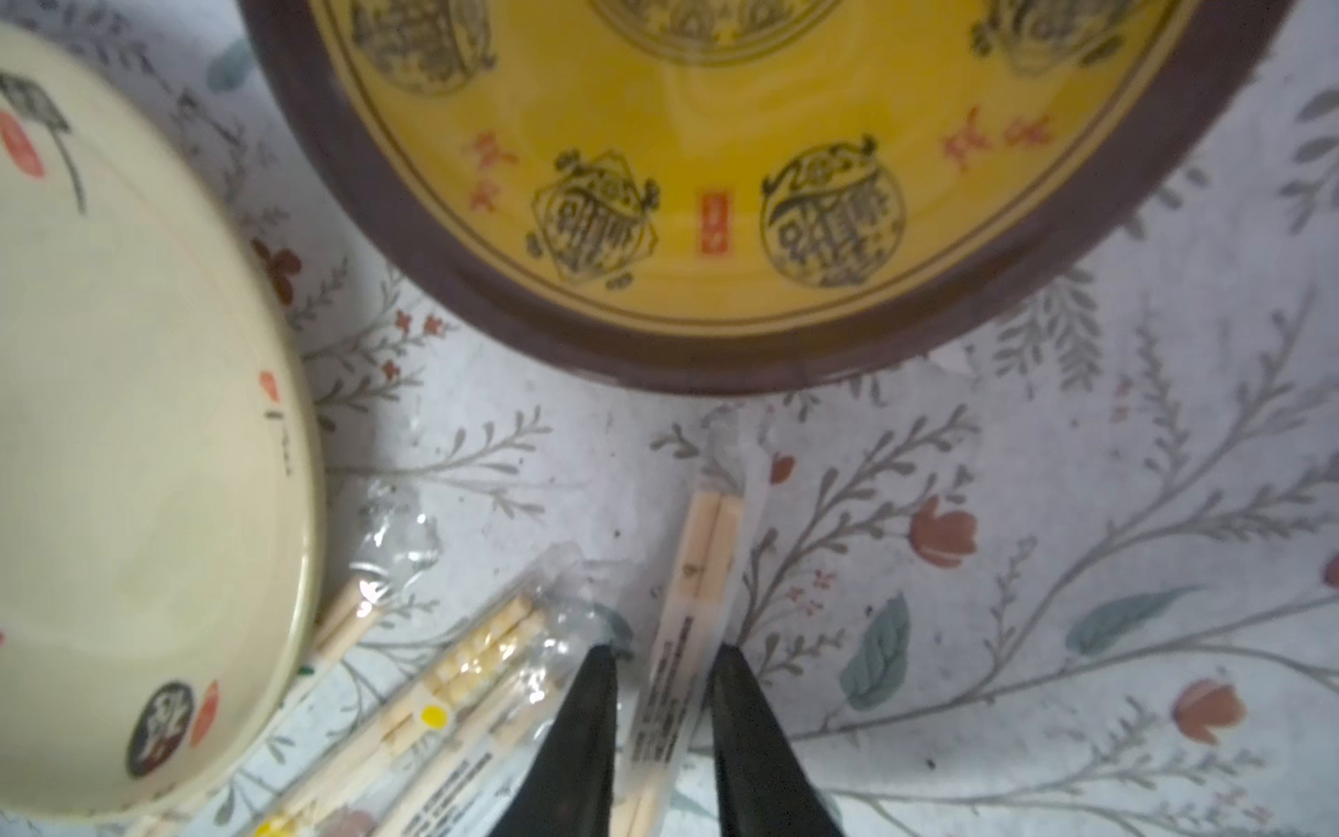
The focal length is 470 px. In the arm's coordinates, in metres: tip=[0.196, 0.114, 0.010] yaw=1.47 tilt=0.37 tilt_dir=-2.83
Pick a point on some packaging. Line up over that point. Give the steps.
Packaging: at (732, 486)
Where the gripper would land: (667, 676)
Gap right in the picture ~ 0.012 m
Gap up in the picture ~ 0.037 m
Picture right, in the arm's axes = (cos(yaw), sin(yaw)) = (cos(1.47), sin(1.47)) = (0.101, 0.995)
Picture up, in the arm's axes = (-sin(yaw), cos(yaw)) = (-0.995, 0.101)
Move = gap right * picture right + gap up * picture up = 0.012 * (0.101, 0.995) + 0.037 * (-0.995, 0.101) = (-0.036, 0.016) m
Goal = tip + move = (0.196, 0.114) + (-0.036, 0.016) = (0.160, 0.130) m
Length of the move = sqrt((-0.036)**2 + 0.016**2) = 0.039 m
Already lined up (within 0.02 m)? 0.039 >= 0.02, so no
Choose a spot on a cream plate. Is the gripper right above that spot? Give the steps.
Cream plate: at (160, 463)
Where the gripper would land: (667, 676)
Gap right in the picture ~ -0.114 m
Gap up in the picture ~ 0.038 m
Picture right, in the arm's axes = (cos(yaw), sin(yaw)) = (cos(1.47), sin(1.47)) = (0.101, 0.995)
Picture up, in the arm's axes = (-sin(yaw), cos(yaw)) = (-0.995, 0.101)
Move = gap right * picture right + gap up * picture up = -0.114 * (0.101, 0.995) + 0.038 * (-0.995, 0.101) = (-0.049, -0.110) m
Goal = tip + move = (0.196, 0.114) + (-0.049, -0.110) = (0.147, 0.004) m
Length of the move = sqrt((-0.049)**2 + (-0.110)**2) = 0.120 m
Lined up (within 0.02 m)? 0.120 >= 0.02, so no
